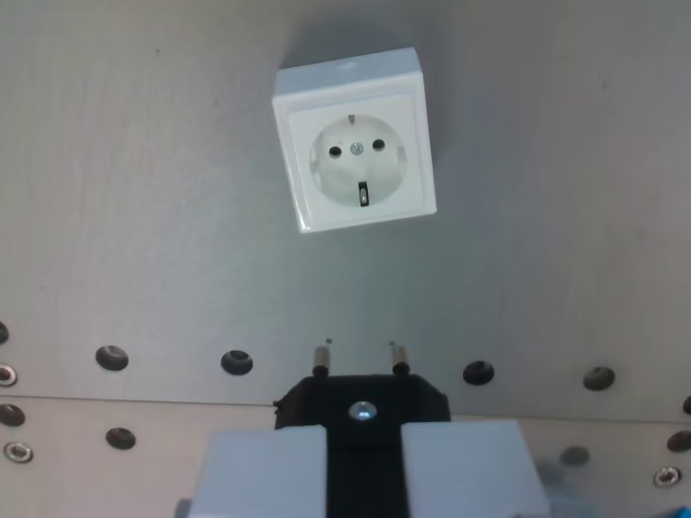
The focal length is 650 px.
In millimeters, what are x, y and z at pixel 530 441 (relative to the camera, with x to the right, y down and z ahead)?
(113, 111, 410)

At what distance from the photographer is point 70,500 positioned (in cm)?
43.1

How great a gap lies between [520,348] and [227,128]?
8.01 inches

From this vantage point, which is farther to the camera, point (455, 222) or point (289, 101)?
point (455, 222)

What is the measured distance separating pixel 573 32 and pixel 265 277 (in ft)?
0.631

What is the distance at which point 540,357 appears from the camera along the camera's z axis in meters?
0.380

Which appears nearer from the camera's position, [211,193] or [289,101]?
[289,101]

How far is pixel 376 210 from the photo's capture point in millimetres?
280

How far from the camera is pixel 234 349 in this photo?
1.228ft

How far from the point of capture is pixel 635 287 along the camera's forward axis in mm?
359

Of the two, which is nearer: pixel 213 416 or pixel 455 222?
pixel 455 222

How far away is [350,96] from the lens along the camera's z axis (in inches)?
10.22

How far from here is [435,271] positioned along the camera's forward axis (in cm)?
35.2

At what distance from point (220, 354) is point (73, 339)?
0.082 m

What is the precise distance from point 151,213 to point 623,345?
10.68 inches

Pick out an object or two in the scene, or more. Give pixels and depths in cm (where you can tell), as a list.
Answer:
- grey plate [130,216]: 33.5 cm
- black plug [363,401]
- white socket [354,154]: 28.6 cm

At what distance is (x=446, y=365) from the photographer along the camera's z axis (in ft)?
1.251

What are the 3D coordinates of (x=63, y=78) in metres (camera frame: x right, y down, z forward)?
(-0.131, -0.086, 0.303)
